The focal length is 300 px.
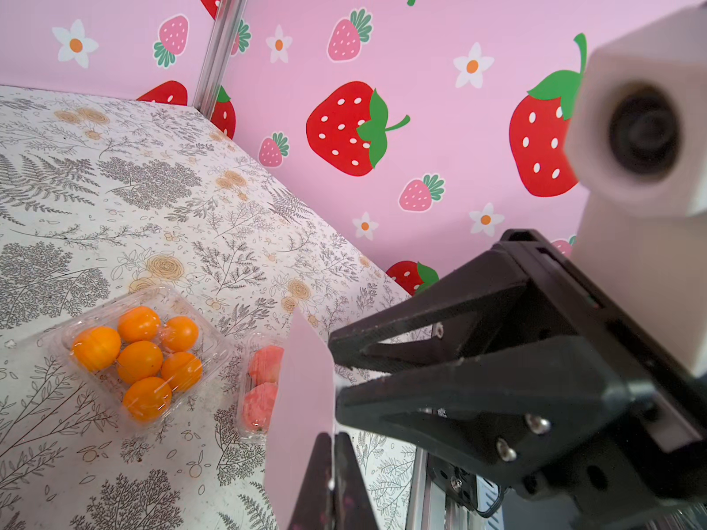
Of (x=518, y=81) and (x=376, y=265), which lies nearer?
(x=518, y=81)

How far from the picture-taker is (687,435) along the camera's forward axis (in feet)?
0.23

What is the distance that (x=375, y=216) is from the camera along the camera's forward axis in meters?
0.68

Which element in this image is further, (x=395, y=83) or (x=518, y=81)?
(x=395, y=83)

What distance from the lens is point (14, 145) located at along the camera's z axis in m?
0.33

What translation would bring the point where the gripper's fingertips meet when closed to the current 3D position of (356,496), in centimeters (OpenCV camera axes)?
(0.6, -0.4, -2.8)

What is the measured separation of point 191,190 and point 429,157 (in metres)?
0.44

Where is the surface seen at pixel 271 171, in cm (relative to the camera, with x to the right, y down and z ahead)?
(-20.4, -21.6, 73.0)

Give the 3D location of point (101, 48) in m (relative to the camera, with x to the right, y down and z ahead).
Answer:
(-0.422, -0.339, 0.482)

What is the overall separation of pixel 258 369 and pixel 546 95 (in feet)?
1.93

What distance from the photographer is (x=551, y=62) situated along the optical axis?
49.8 cm

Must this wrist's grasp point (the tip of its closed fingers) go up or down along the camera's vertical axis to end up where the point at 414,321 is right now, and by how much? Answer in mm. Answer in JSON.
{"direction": "up", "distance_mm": 33}

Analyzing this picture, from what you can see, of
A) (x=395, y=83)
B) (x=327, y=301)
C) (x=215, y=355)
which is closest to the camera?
(x=215, y=355)

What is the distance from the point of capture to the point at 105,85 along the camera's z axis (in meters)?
0.52

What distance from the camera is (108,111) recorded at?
479mm

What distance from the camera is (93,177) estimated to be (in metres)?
0.36

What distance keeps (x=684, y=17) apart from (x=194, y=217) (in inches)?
18.37

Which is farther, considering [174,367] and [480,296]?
[174,367]

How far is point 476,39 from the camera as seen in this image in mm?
522

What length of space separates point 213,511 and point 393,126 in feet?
2.01

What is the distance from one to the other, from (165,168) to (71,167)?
0.12 m

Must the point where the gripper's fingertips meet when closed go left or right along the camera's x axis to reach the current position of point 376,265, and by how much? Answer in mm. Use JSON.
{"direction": "right", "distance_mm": 53}

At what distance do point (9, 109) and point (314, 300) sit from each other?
0.46 meters

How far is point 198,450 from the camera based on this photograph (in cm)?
23.1

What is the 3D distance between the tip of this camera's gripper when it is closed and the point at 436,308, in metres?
0.06

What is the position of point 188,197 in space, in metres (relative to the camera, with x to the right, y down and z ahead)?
(-0.255, -0.096, 0.444)

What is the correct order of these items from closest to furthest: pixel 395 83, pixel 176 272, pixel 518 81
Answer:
pixel 176 272 < pixel 518 81 < pixel 395 83
